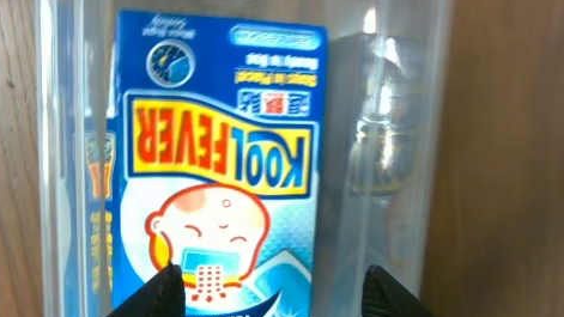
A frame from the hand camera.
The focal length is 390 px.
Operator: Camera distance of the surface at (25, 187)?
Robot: 19.6 centimetres or so.
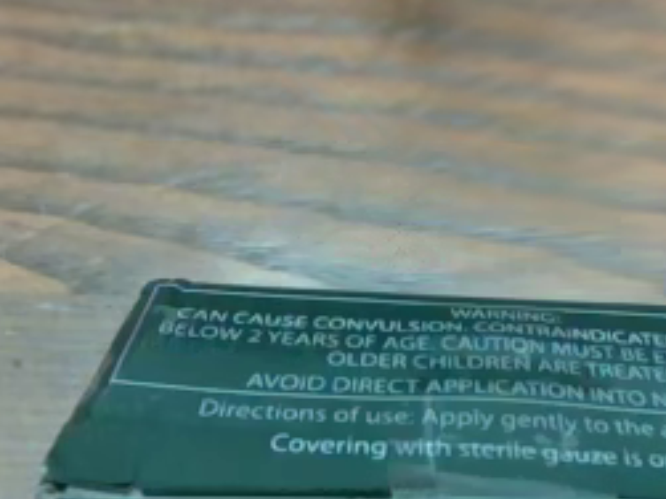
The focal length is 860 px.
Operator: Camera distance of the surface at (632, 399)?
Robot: 6.3 centimetres or so.
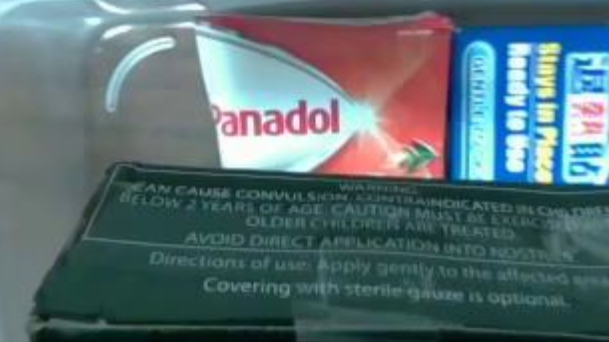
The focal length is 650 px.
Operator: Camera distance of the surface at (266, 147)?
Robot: 17.5 centimetres or so.
